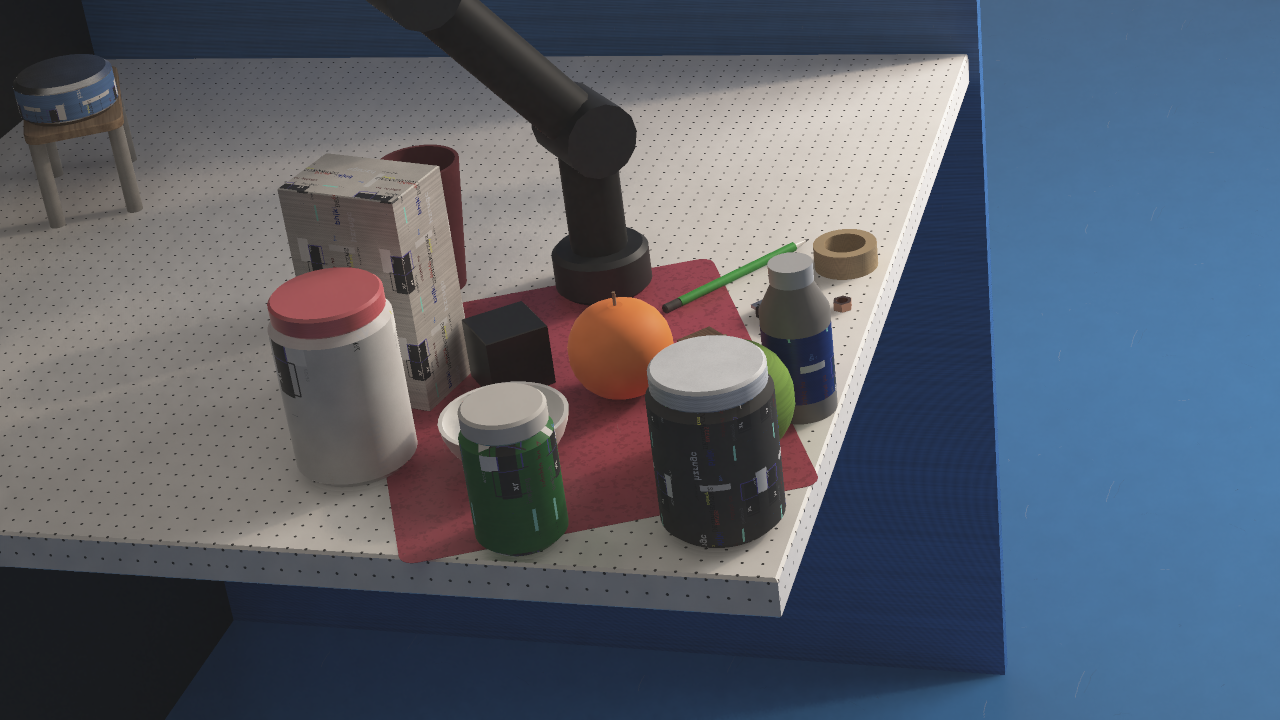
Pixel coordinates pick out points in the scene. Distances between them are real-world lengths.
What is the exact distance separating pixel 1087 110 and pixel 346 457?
2403 millimetres

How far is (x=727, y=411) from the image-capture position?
135.4 cm

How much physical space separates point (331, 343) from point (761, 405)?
293mm

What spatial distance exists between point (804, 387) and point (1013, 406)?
4.673 ft

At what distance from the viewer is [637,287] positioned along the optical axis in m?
1.707

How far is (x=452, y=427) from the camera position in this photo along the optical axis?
5.006 ft

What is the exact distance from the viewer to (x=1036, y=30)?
13.096 ft

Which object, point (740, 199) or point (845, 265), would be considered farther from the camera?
point (740, 199)

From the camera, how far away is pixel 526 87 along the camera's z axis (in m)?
1.612

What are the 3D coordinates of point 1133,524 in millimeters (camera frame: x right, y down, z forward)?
(576, 192, 2621)

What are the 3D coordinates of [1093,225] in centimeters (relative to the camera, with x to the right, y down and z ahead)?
(66.7, -19.8, 330.2)

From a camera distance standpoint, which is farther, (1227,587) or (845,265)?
(1227,587)

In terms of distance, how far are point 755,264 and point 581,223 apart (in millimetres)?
140

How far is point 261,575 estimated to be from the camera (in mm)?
1474

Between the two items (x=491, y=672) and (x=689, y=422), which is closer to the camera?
(x=689, y=422)

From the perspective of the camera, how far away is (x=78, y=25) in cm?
228.0

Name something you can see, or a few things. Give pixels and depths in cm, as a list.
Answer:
- cube (508, 346): 157.9 cm
- nut (842, 304): 165.0 cm

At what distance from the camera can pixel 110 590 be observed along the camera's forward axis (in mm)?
2378
